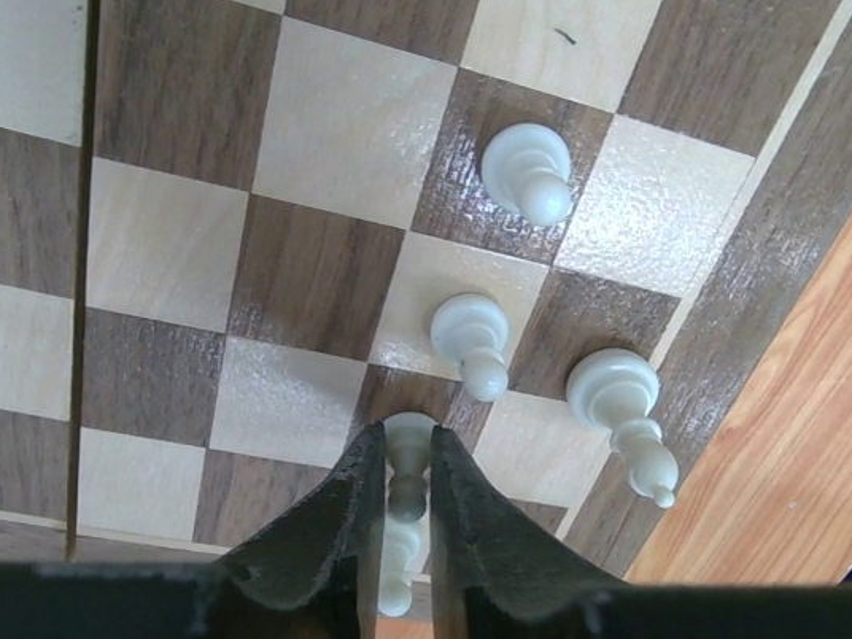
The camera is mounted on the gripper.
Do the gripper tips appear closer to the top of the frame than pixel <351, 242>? no
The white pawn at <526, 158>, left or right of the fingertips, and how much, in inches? 0.8 inches right
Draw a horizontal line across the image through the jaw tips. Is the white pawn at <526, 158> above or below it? above
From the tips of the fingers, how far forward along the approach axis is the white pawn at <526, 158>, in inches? 0.8 inches
